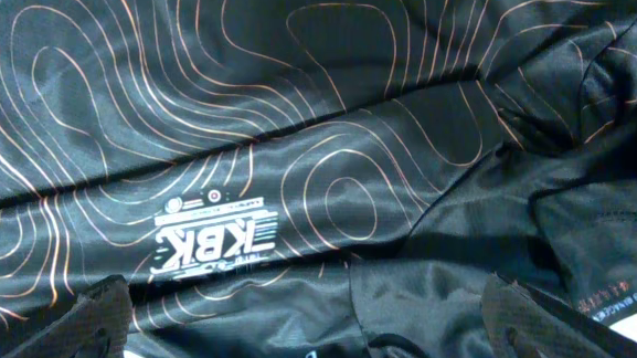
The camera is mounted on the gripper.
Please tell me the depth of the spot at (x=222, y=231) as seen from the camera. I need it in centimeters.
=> I'd estimate 21.3 cm.
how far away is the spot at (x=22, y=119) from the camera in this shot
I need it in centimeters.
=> It's 19.9 cm away.
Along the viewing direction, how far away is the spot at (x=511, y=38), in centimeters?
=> Somewhere near 20.8 cm.
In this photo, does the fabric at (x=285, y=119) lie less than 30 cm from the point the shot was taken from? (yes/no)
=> yes
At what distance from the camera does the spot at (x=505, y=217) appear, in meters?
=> That's 0.221 m.
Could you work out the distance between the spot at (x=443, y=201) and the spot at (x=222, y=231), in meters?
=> Somewhere around 0.133 m.
